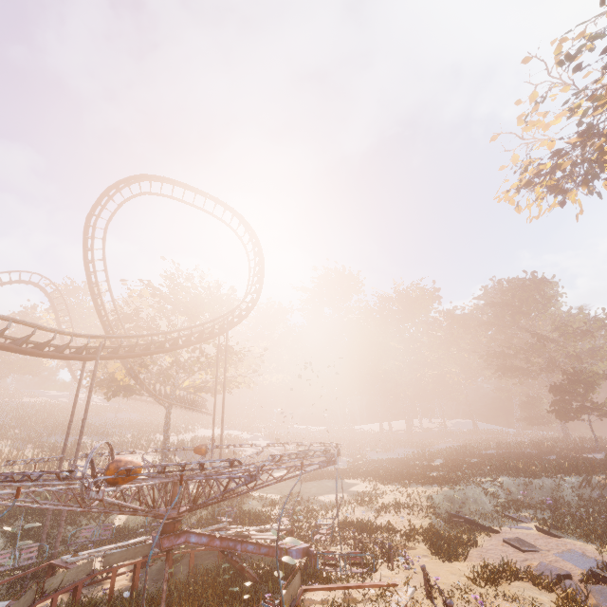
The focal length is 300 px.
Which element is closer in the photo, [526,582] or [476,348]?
[526,582]

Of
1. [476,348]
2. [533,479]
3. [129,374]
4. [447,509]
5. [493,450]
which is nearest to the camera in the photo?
[447,509]

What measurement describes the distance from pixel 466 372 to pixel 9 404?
91084 millimetres

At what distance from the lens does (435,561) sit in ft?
35.0

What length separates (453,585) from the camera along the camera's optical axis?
8.99 meters

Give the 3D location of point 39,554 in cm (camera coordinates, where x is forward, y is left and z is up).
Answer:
(1381, 1202, -1142)

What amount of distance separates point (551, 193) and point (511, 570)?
25.7 meters

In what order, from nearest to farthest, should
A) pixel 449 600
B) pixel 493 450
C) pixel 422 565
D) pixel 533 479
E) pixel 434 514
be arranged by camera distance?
pixel 449 600 → pixel 422 565 → pixel 434 514 → pixel 533 479 → pixel 493 450

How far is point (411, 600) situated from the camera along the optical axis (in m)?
8.34

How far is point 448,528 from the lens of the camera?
14727 millimetres

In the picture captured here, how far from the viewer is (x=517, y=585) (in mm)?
8844

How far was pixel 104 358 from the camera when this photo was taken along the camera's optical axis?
17031 mm

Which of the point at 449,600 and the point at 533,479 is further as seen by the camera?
the point at 533,479

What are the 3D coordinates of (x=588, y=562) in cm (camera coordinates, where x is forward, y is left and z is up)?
(1059, -995, -905)

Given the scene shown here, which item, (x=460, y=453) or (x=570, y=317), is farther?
(x=570, y=317)

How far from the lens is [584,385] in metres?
34.5

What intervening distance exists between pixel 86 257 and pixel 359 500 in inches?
992

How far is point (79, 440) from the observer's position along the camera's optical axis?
1448 centimetres

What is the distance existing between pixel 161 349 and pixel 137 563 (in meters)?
11.4

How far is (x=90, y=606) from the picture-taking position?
8.54 metres

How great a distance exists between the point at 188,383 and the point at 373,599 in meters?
32.6

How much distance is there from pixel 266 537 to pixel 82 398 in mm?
87107

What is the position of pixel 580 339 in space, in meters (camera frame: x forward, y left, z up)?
(44.41, -40.59, -5.20)
